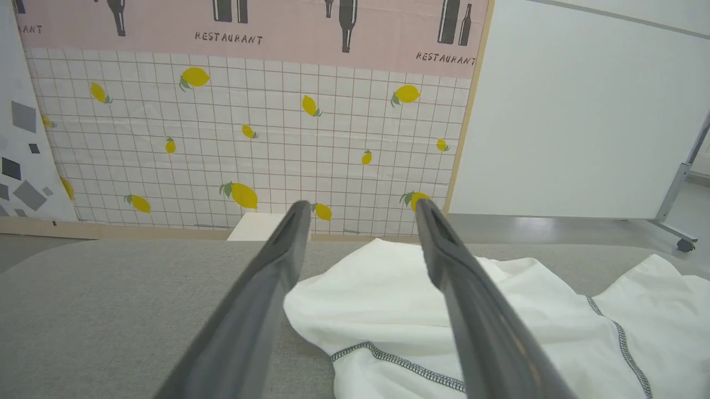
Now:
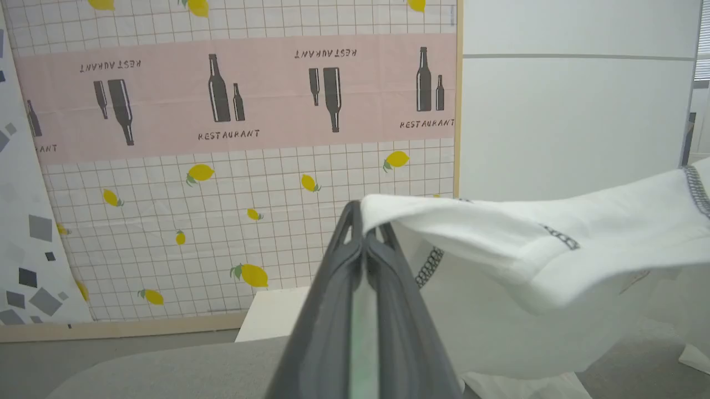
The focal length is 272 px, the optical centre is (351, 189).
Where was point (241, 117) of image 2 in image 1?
[243, 19]
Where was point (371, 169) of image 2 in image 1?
[378, 101]
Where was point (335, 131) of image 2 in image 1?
[345, 50]
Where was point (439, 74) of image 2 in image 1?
[469, 3]
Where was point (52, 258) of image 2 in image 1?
[36, 151]
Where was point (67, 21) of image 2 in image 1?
out of view
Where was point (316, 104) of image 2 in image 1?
[328, 16]
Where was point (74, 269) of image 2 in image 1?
[58, 165]
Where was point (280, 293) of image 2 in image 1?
[268, 217]
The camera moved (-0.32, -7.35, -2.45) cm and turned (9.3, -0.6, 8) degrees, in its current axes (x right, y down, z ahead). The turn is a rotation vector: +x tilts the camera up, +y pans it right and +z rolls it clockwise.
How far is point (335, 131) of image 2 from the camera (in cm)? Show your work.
In image 1: (345, 50)
Lens distortion: small
Corrected for the turn = (345, 50) rotated by (-9.3, 0.6, -8) degrees = (333, 104)
Shift in y = 104 - 131 = -27 px
Pixels from centre = 104 - 189 = -85 px
Depth = (focal length * move down - pixels from centre * move ahead) / shift = (272 * (-7.35) - (-85) * (-2.45)) / (-27) = (-1999.2 - 208.25) / (-27) = -2207.45 / (-27) = 81.8 cm
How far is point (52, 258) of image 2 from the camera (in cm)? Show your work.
In image 1: (36, 151)
Lens distortion: too large to triangulate
Depth by eye: about 81.3 cm
